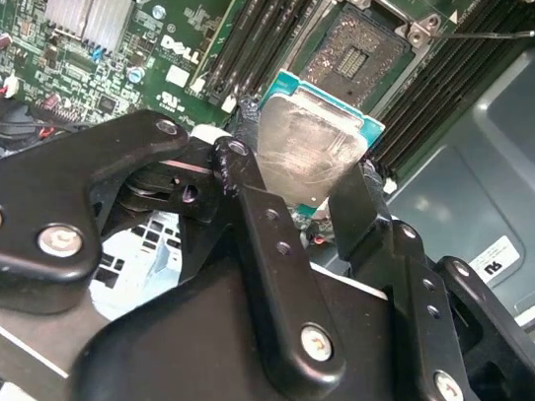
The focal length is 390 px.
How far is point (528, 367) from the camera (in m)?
0.086
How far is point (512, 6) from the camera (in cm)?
23.3
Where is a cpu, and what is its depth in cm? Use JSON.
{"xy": [309, 153], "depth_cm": 14.6}
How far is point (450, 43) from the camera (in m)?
0.248
